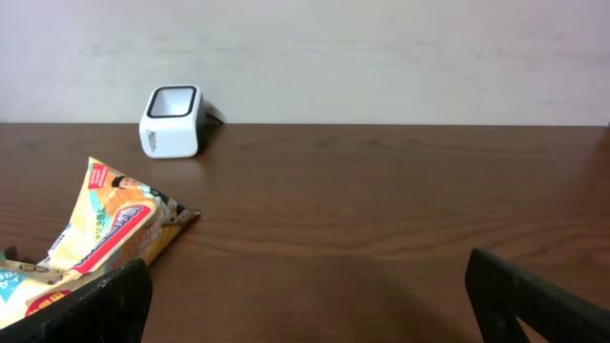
the white barcode scanner at column 172, row 123 left-right offset (inches; count right as positive) ... -7.8
the white barcode scanner at column 172, row 123 distance from lens (inches) ... 18.3
gripper lateral delta to the snack packet at column 128, row 219 (inches; use signs: + is right) ... -6.5
end effector to the snack packet at column 128, row 219 axial (inches) ... 6.7
